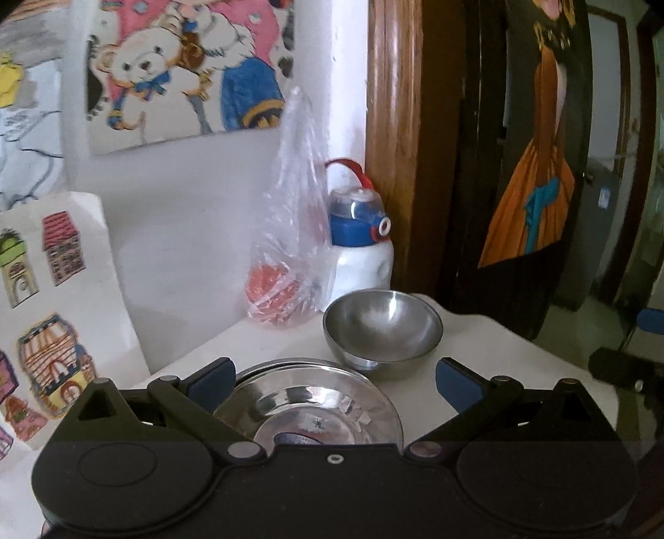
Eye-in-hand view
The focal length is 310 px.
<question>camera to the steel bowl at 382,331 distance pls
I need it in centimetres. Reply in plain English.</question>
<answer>Depth: 34.9 cm.</answer>
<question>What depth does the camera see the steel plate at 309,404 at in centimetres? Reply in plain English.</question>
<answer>About 27.0 cm.</answer>
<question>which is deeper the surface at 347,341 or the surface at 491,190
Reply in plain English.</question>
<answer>Looks like the surface at 491,190.</answer>
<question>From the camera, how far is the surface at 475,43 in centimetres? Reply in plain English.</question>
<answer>I'd say 41.1 cm.</answer>
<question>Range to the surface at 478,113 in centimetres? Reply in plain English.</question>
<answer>49.0 cm.</answer>
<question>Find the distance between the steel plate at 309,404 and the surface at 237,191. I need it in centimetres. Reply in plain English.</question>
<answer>Just about 24.7 cm.</answer>
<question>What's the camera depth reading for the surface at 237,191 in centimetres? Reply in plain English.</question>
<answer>33.9 cm, roughly.</answer>
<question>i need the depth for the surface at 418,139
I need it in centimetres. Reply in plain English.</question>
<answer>The camera is 36.9 cm from the surface at 418,139.</answer>
